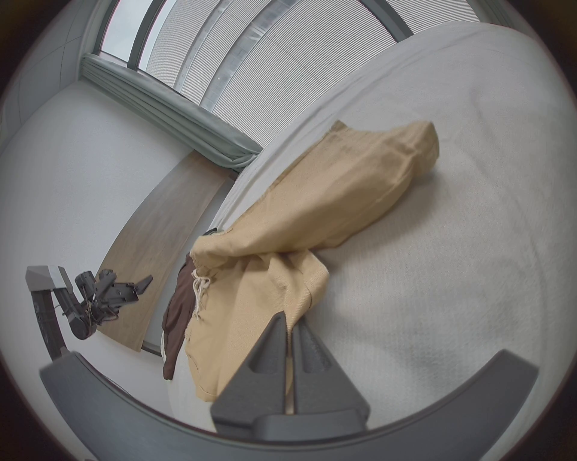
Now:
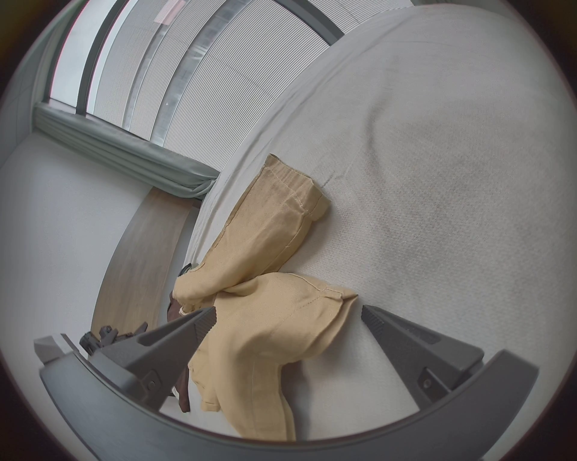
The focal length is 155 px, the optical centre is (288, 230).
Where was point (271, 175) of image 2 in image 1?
[338, 139]
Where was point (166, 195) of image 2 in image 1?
[205, 160]
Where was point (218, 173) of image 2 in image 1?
[261, 149]
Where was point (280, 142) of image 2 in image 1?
[348, 113]
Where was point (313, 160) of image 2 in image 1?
[403, 124]
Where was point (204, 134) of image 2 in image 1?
[255, 107]
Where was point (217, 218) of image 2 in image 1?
[256, 186]
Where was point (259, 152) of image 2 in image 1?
[318, 124]
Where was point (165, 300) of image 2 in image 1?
[180, 260]
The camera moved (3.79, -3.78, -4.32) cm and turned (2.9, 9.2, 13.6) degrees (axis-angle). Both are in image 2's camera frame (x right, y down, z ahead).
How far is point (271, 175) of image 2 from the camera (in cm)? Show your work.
Match in image 1: (338, 139)
Lens distortion: too large to triangulate
Depth ≈ 26.1 cm
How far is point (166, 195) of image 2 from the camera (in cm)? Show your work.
Match in image 1: (205, 160)
Lens distortion: too large to triangulate
Depth ≈ 108.6 cm
